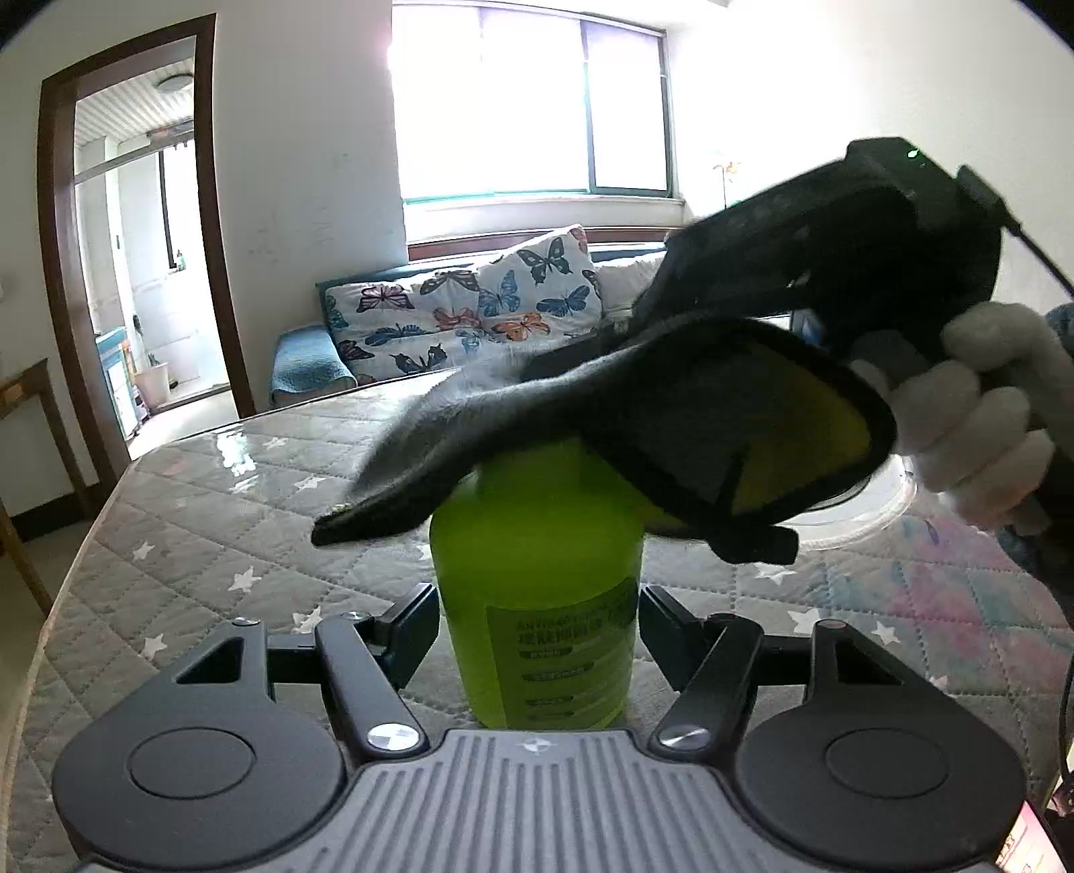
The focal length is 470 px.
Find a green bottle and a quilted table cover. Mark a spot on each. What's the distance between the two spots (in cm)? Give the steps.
Green bottle: at (535, 540), depth ≈ 10.4 cm
Quilted table cover: at (199, 538), depth ≈ 26.8 cm
Gap in the image plane ≈ 24.6 cm
Depth gap = 26.8 - 10.4 = 16.4 cm
Straight-line distance = √(gap in the image plane² + depth gap²) = √(24.6² + 16.4²) = 29.6 cm
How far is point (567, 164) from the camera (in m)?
2.330
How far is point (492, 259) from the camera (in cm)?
160.6
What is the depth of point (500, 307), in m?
1.617
